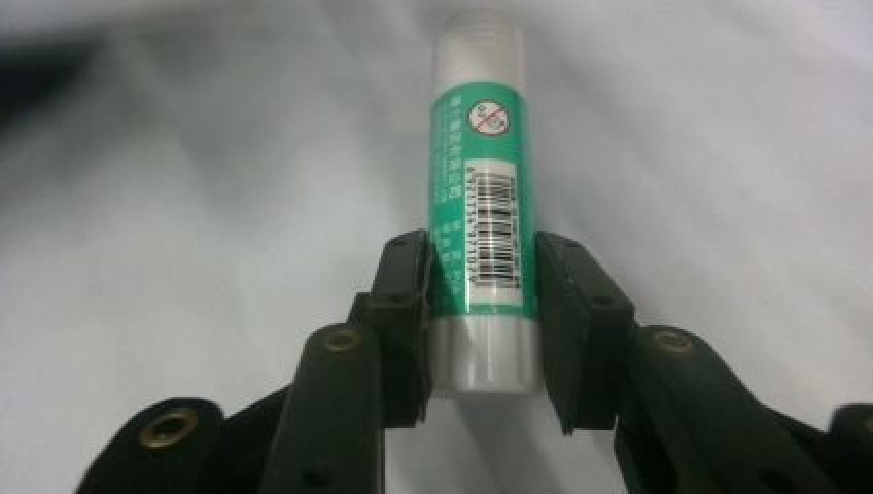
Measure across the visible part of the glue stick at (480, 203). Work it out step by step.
True size ≈ 1.9 cm
Opposite edges: (428, 206), (529, 202)
Size in the image = √((529 − 428)² + (206 − 202)²) = 101 px
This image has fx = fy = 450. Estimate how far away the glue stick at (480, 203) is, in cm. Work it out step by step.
Depth = focal length × true size ÷ size in the image = 450 × 1.9 ÷ 101 = 8.5 cm
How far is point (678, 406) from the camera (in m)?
0.05
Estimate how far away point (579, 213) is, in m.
0.14
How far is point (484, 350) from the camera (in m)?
0.07
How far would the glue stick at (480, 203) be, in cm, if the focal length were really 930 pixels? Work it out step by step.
Depth = focal length × true size ÷ size in the image = 930 × 1.9 ÷ 101 = 17.5 cm
